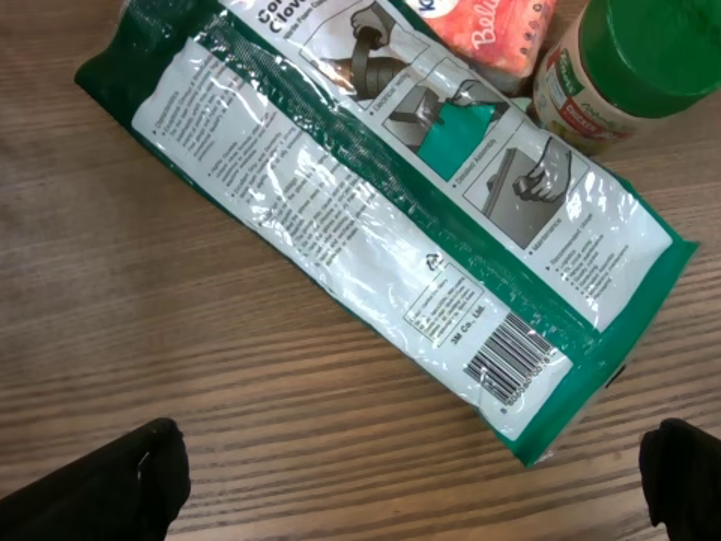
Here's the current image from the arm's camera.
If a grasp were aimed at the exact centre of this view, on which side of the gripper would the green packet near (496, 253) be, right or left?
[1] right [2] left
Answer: 1
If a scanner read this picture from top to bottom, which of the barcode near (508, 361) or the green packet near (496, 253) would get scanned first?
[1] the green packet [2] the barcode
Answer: 1
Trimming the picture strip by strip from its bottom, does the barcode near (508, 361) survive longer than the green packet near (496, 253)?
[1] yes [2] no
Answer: 2
